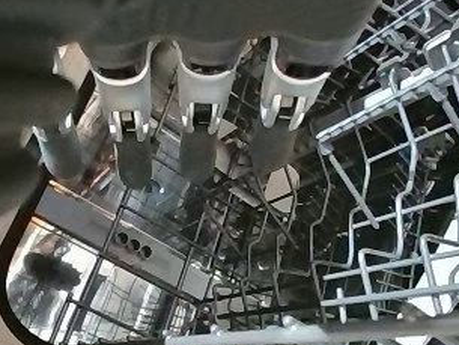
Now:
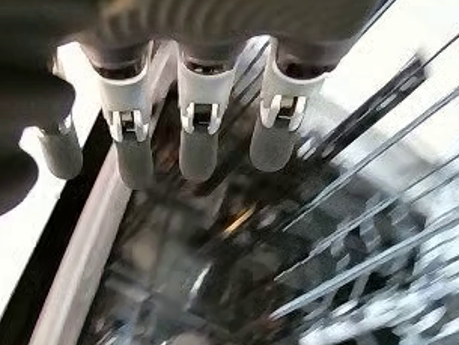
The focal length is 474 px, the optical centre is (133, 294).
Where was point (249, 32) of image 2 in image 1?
on the gripper
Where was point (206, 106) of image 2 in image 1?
on the gripper
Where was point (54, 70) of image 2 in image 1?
on the gripper
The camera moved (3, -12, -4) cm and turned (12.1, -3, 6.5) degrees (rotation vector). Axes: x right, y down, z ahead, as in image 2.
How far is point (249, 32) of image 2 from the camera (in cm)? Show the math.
In image 1: it moves with the camera, so can't triangulate
Estimated depth ≈ 7.6 cm
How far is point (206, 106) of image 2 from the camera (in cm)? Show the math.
In image 1: it moves with the camera, so can't triangulate
Estimated depth ≈ 16.0 cm
